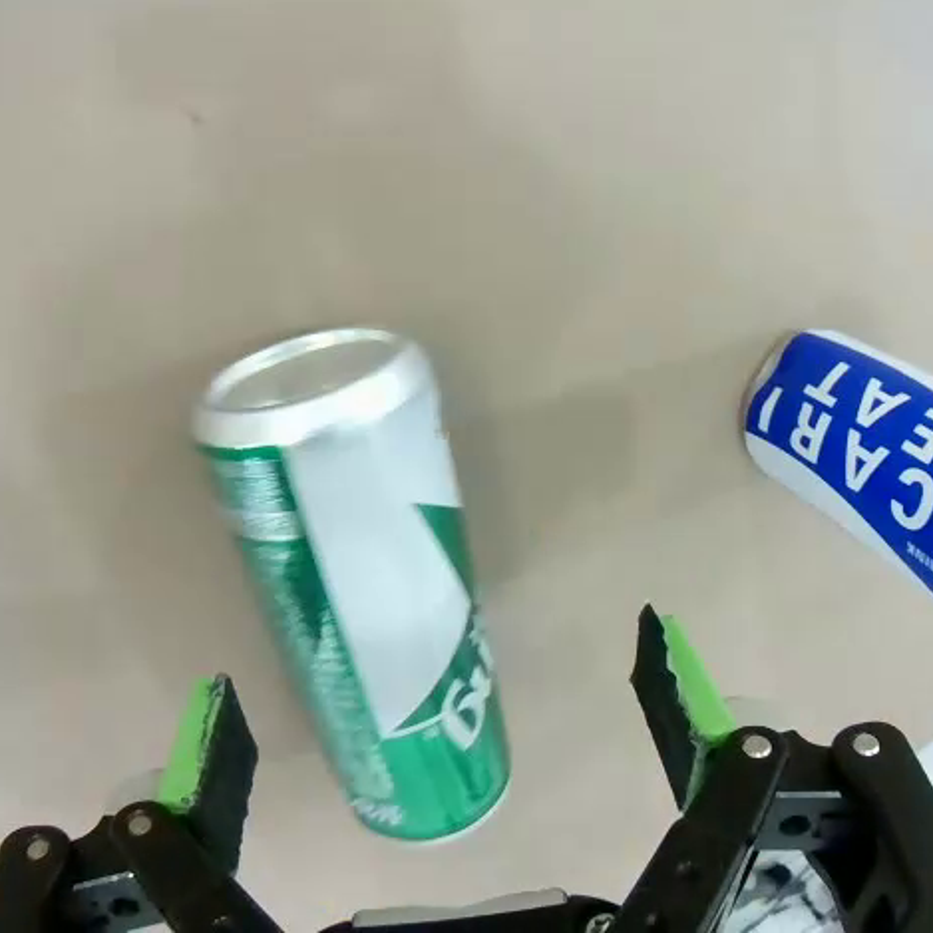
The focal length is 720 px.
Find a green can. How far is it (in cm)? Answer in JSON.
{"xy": [365, 577], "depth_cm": 14.1}
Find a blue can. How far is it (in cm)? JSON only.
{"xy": [900, 496], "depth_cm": 14.3}
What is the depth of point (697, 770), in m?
0.103
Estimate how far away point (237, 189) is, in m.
0.153
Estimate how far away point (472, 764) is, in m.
0.173
